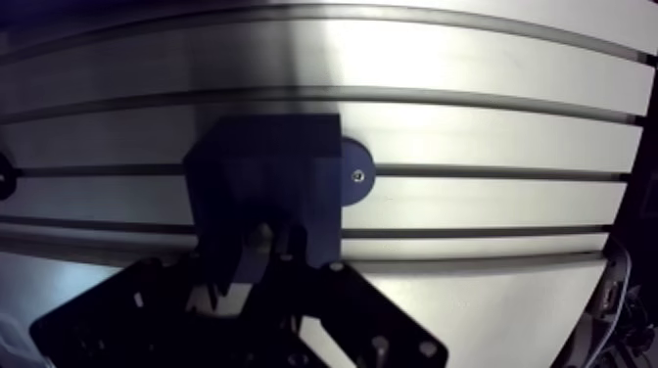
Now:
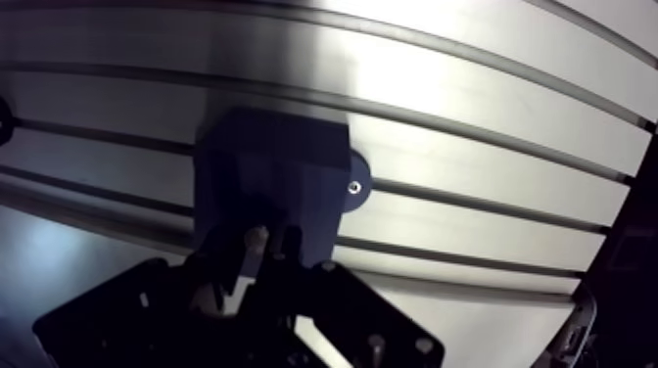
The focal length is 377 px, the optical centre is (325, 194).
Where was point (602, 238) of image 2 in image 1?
[623, 186]
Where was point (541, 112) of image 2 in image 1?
[533, 64]
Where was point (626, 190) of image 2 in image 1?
[638, 131]
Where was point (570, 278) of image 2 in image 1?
[597, 233]
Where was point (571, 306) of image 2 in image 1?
[603, 263]
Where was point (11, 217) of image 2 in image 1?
[30, 264]
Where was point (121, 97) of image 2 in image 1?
[109, 130]
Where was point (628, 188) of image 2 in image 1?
[640, 129]
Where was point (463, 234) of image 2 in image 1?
[476, 206]
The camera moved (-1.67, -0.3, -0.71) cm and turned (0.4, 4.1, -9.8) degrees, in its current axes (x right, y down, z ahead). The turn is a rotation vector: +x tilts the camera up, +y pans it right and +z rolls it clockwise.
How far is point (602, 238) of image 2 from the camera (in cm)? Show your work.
Same point in image 1: (623, 186)
Lens distortion: too large to triangulate
Depth by eye ≈ 26.5 cm
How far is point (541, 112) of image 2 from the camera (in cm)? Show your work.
Same point in image 1: (533, 64)
Lens distortion: too large to triangulate
Depth by eye ≈ 22.0 cm
